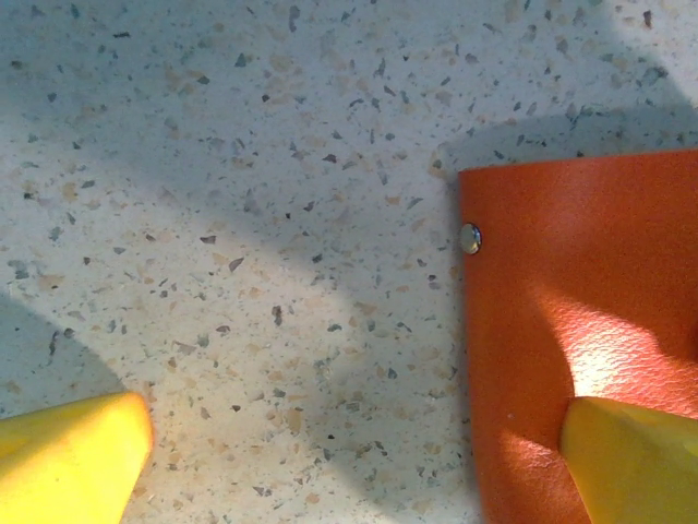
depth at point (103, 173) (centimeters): 8.7
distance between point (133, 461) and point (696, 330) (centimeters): 12.2
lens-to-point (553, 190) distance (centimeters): 8.2
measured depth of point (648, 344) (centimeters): 8.7
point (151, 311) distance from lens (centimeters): 9.1
